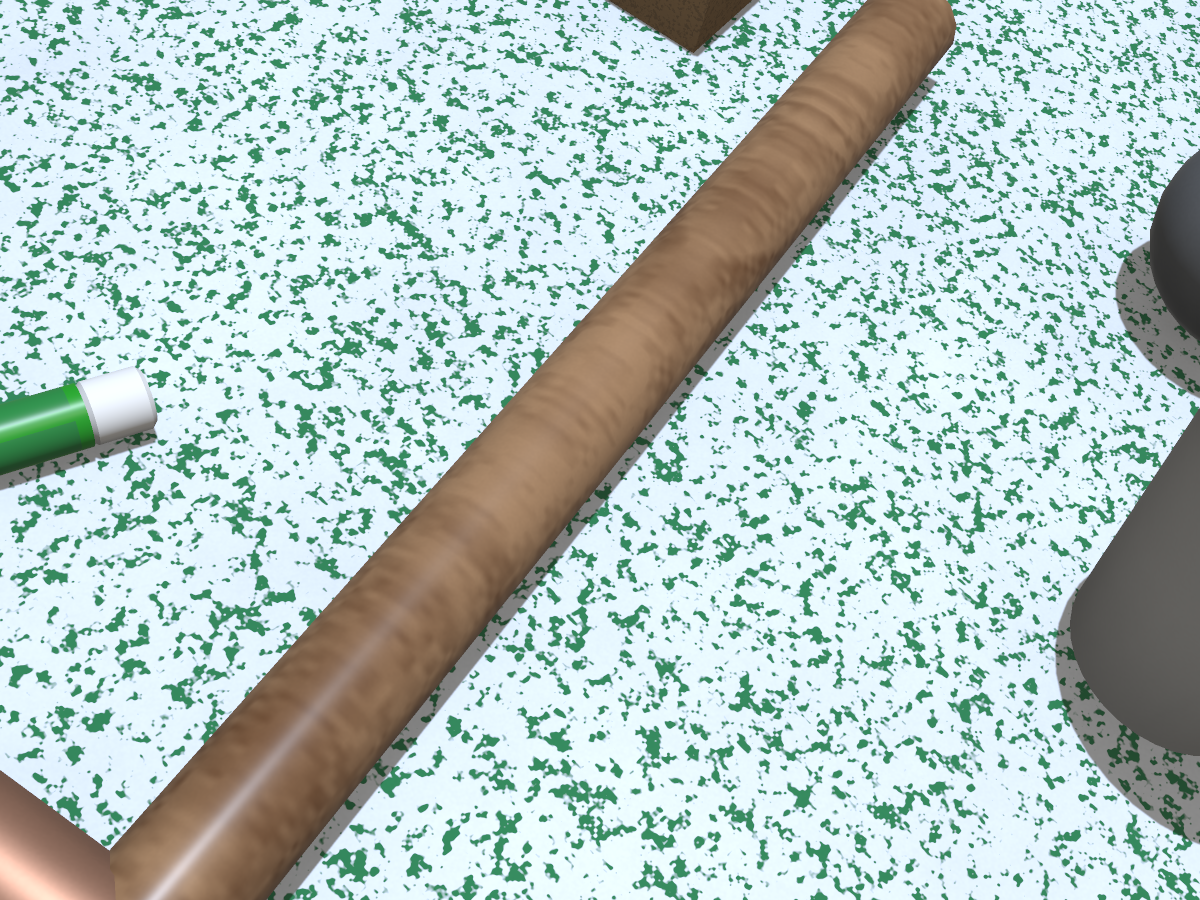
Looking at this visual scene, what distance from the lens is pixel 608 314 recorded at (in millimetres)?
324

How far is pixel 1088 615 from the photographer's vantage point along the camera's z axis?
1.052 ft

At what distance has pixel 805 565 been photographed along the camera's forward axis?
327mm

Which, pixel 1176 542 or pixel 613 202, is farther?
pixel 613 202

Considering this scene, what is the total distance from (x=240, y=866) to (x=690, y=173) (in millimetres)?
207

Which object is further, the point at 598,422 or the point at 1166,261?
the point at 1166,261

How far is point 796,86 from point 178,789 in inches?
8.71

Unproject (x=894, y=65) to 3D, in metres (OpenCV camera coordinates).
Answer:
(0.072, -0.094, 0.385)

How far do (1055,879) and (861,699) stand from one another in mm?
49

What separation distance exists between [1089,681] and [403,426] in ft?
0.495

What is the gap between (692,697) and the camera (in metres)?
0.305

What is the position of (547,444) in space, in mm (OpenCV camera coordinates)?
(-10, -1, 301)

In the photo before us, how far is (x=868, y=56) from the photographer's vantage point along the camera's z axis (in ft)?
1.256

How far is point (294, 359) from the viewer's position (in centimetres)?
33.2

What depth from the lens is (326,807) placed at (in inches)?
10.30

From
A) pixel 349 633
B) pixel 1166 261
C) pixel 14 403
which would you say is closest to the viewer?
pixel 349 633

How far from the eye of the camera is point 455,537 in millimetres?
286

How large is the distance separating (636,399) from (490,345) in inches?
1.72

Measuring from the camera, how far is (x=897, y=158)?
0.402m

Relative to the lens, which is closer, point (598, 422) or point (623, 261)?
point (598, 422)

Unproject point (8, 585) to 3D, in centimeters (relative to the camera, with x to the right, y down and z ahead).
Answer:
(-11.0, 2.5, 29.2)

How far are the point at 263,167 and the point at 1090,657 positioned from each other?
21.1 cm

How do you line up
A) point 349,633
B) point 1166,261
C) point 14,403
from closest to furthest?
point 349,633 → point 14,403 → point 1166,261
